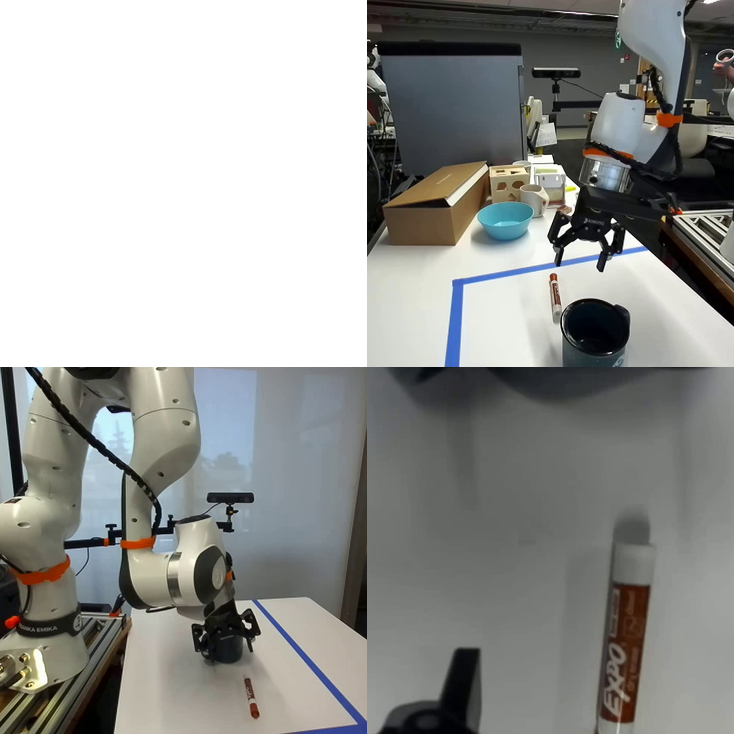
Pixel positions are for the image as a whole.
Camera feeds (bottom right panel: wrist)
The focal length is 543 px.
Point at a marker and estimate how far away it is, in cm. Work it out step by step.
Location: (629, 634)
Endpoints: (602, 656), (641, 661)
Size in the image = √((641 - 602)² + (661 - 656)²) = 39 px
True size ≈ 1.8 cm
Depth = focal length × true size / size in the image = 543 × 1.8 / 39 = 25.1 cm
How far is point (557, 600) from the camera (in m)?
0.241
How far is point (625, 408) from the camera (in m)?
0.230
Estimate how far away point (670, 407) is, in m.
0.236
